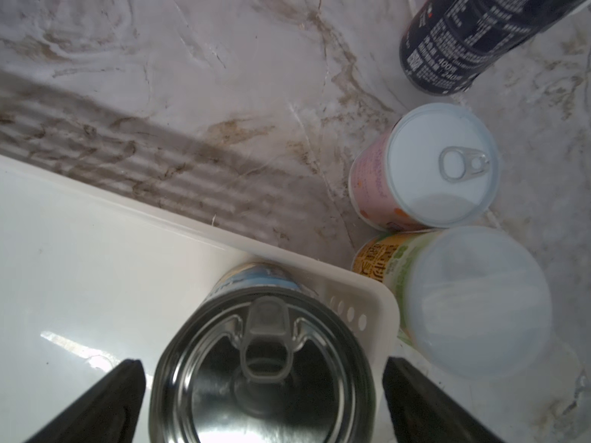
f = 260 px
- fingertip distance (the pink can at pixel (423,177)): 14cm
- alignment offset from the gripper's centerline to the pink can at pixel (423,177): right: 10cm, up: 4cm
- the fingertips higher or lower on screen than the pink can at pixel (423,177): lower
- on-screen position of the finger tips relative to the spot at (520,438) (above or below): above
